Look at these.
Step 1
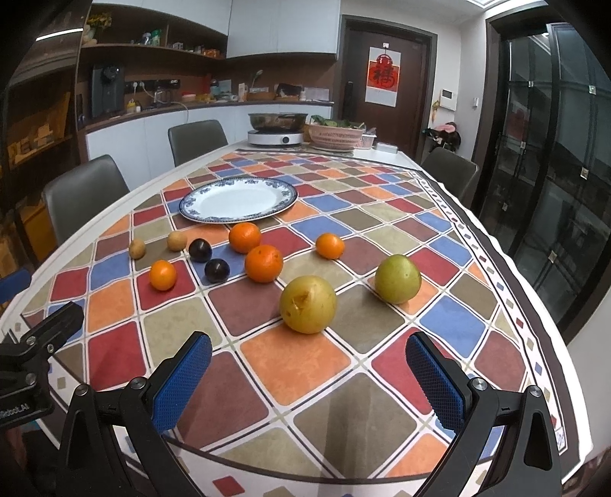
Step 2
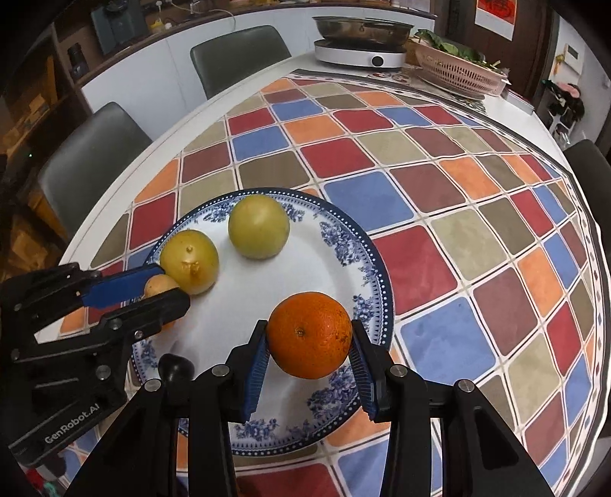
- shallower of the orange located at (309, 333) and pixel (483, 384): orange located at (309, 333)
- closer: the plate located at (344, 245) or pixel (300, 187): plate located at (344, 245)
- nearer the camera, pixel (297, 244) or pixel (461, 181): pixel (297, 244)
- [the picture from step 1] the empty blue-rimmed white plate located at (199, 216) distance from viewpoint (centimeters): 33.4
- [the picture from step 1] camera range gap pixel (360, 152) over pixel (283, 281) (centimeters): 67.7
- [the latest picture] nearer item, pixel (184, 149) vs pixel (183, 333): pixel (183, 333)
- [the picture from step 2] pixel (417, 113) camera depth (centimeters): 29.8
